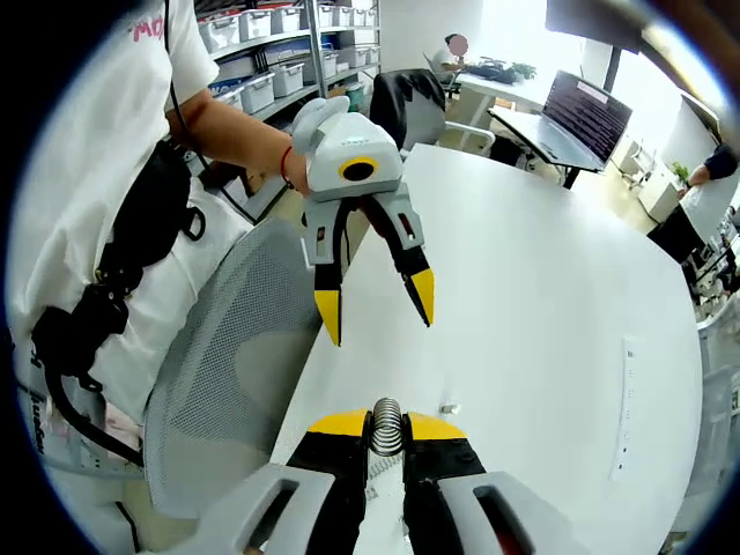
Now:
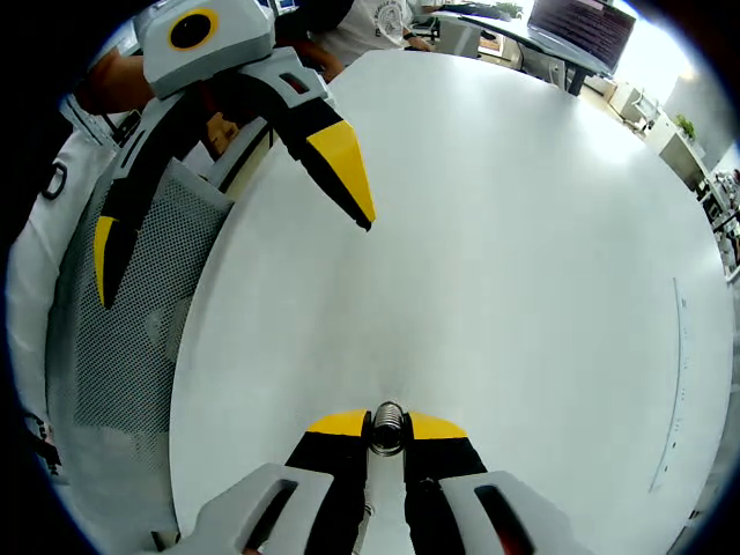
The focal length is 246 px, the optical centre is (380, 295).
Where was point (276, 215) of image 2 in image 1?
[378, 296]
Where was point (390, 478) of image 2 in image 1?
hidden
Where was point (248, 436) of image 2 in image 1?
hidden
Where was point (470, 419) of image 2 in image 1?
[483, 411]
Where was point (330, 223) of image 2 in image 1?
[413, 307]
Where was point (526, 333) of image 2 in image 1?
[511, 370]
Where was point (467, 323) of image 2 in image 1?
[482, 364]
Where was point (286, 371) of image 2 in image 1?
[390, 387]
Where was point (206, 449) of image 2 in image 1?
hidden
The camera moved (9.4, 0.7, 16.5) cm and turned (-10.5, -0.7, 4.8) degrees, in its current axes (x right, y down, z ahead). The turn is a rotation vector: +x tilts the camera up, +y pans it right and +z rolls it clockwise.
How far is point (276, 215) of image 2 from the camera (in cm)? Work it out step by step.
Same point in image 1: (378, 296)
Lens distortion: too large to triangulate
Estimated depth ≈ 20.4 cm
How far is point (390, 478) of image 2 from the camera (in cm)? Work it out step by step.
Same point in image 1: hidden, so can't triangulate
Estimated depth ≈ 13.5 cm
